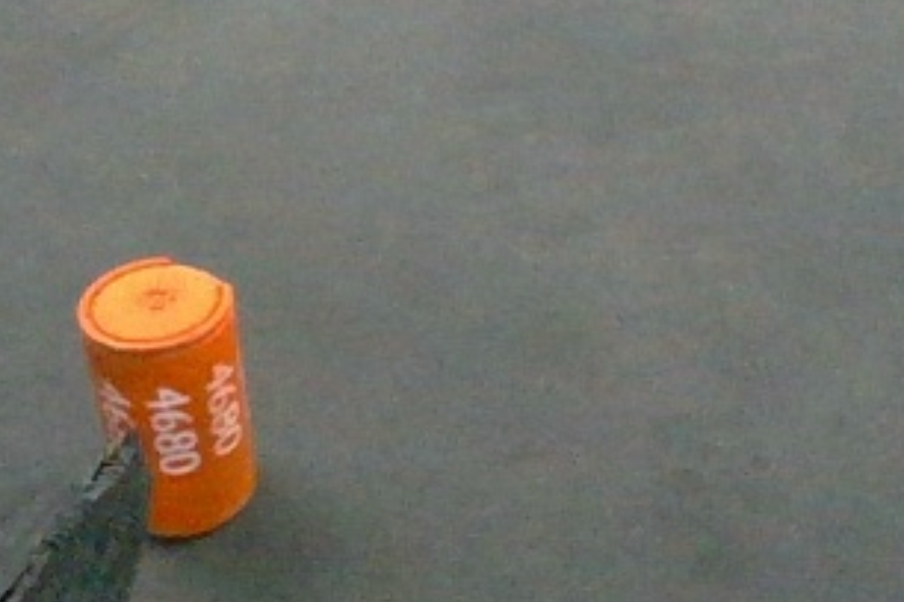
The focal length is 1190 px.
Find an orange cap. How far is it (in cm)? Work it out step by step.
Location: (172, 393)
Edges: (149, 257), (189, 535)
Size in pixels = sqrt((189 - 149)^2 + (535 - 257)^2) = 281 px
True size: about 9.0 cm
Depth = focal length * true size / size in pixels = 1190 * 9.0 / 281 = 38.1 cm
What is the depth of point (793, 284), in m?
0.52
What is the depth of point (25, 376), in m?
0.45
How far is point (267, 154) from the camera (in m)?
0.61
